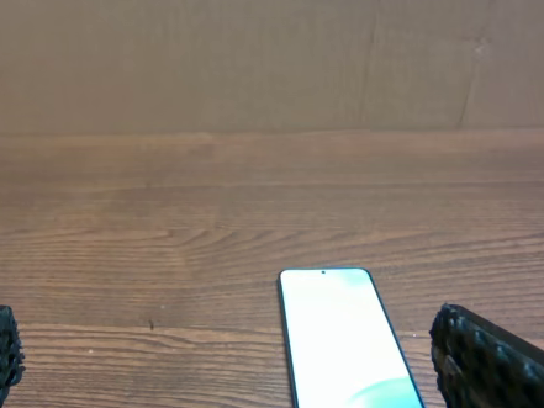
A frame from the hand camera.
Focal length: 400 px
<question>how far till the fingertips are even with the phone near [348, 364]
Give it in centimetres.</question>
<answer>11.4 centimetres.</answer>
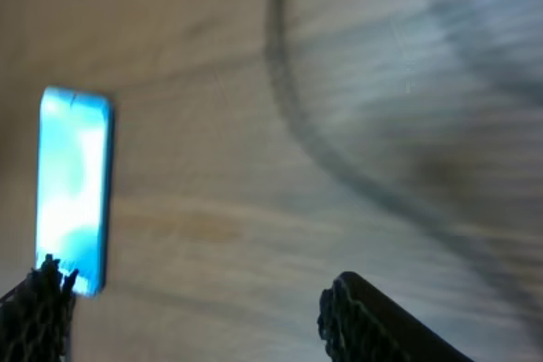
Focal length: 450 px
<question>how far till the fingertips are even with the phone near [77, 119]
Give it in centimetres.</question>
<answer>25.1 centimetres.</answer>
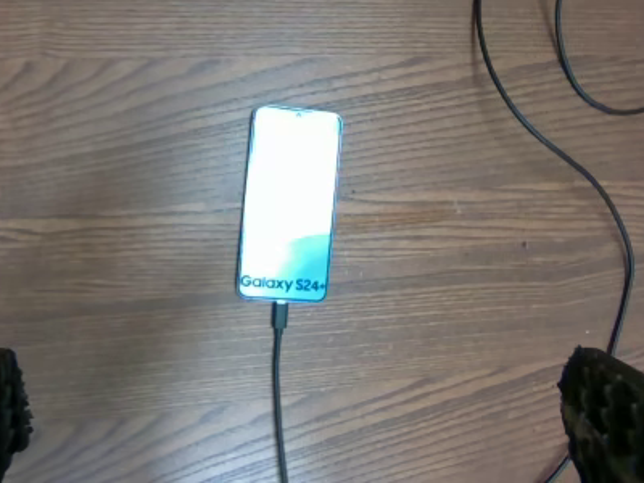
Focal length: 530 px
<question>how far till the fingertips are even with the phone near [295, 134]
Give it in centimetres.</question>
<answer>34.2 centimetres.</answer>
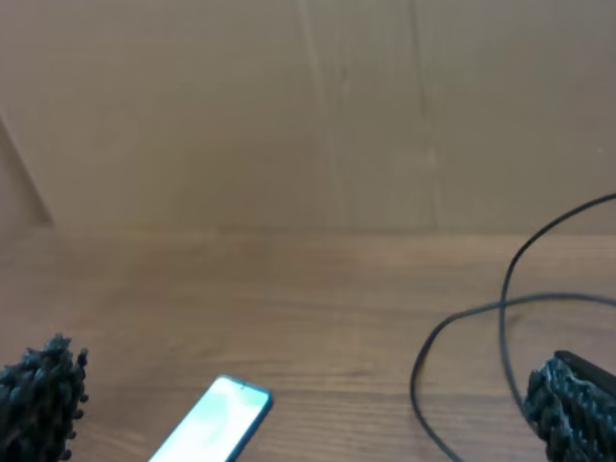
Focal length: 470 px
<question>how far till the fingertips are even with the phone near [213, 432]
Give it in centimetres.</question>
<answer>23.7 centimetres.</answer>
